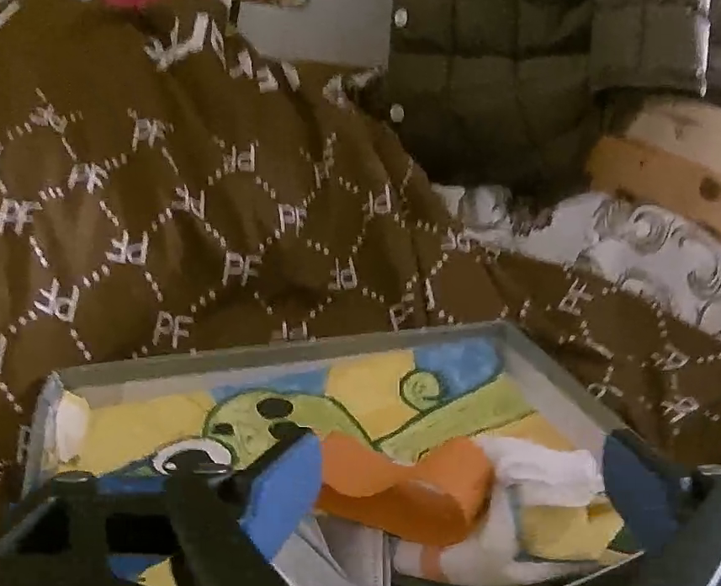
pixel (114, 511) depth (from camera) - 0.09 meters.
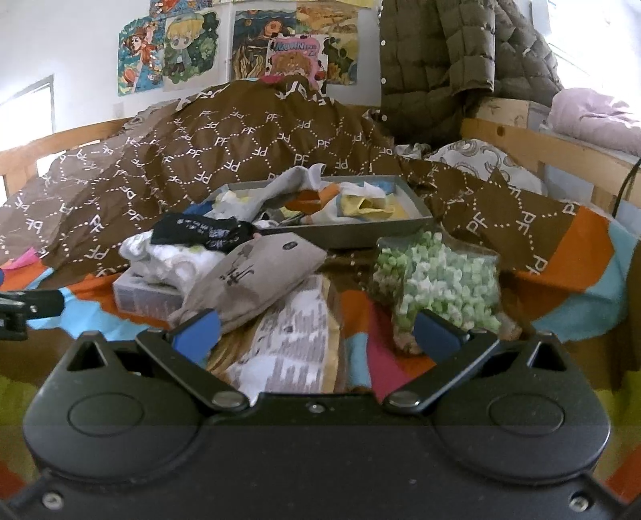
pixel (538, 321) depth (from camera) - 0.24 meters.
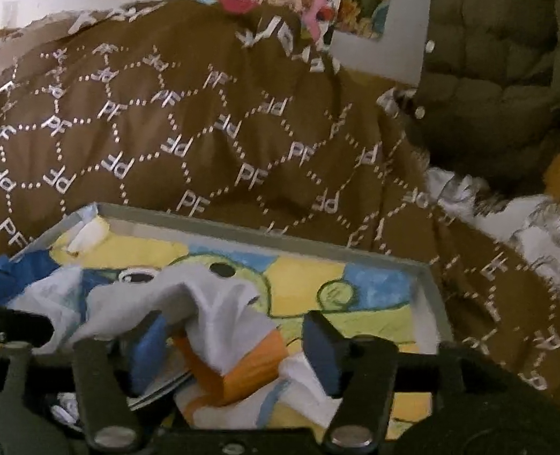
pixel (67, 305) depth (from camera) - 0.23 meters.
